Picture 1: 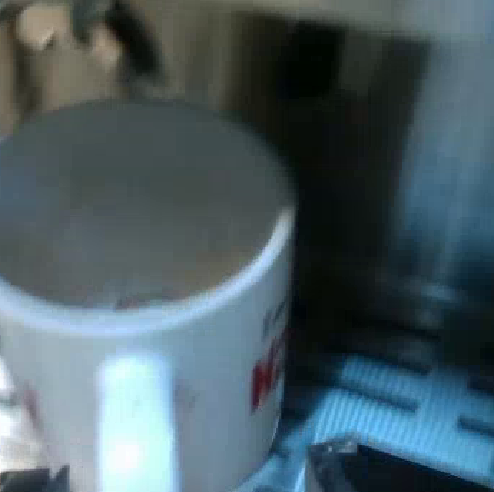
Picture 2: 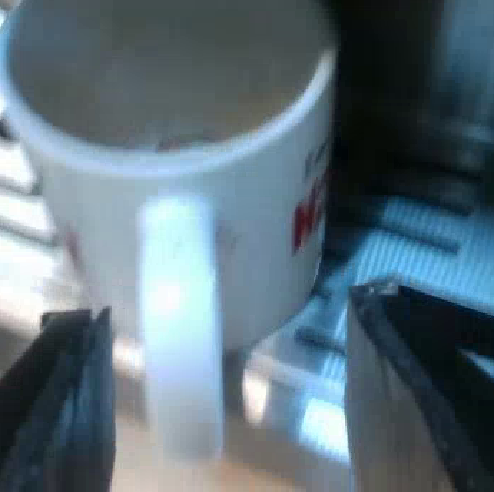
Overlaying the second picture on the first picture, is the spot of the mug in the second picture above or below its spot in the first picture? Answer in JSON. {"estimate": "above"}
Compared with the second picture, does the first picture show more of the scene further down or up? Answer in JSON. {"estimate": "up"}
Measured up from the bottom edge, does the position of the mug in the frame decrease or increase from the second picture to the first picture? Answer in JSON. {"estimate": "decrease"}
